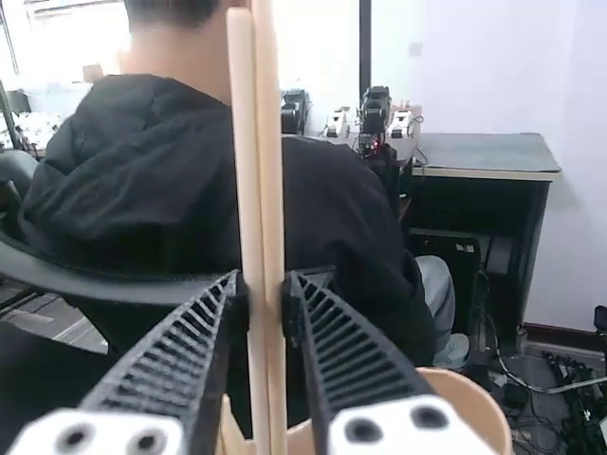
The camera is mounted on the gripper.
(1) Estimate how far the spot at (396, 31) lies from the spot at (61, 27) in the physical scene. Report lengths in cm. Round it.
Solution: 137 centimeters
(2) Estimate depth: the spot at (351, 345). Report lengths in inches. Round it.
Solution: 4 inches
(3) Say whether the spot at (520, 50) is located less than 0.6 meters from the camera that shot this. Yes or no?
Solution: no
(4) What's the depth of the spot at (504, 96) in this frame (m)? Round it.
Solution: 1.40 meters
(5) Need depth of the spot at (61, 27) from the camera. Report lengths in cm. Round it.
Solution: 179 centimeters
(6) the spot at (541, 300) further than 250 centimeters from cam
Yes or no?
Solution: no
